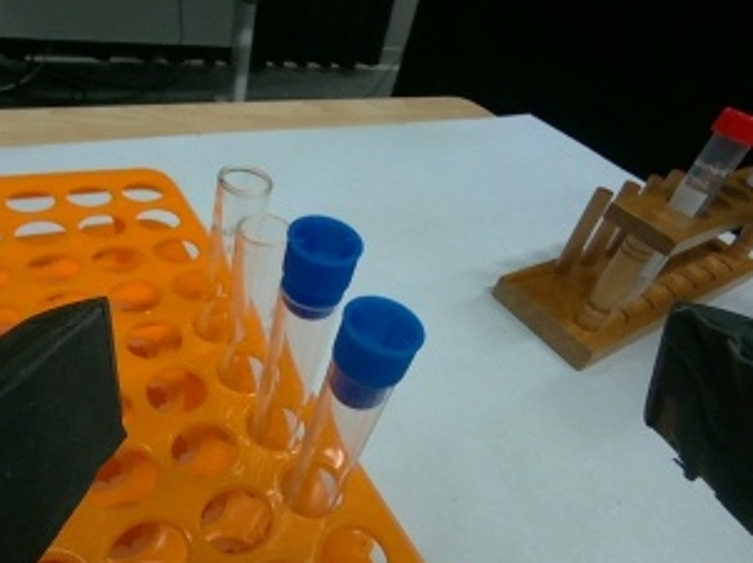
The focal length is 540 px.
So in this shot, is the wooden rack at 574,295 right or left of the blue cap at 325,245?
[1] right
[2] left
1
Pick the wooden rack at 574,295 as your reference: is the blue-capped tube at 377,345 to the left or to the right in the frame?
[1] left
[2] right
1
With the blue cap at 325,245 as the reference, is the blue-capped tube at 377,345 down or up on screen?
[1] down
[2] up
1
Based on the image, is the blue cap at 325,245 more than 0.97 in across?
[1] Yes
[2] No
2
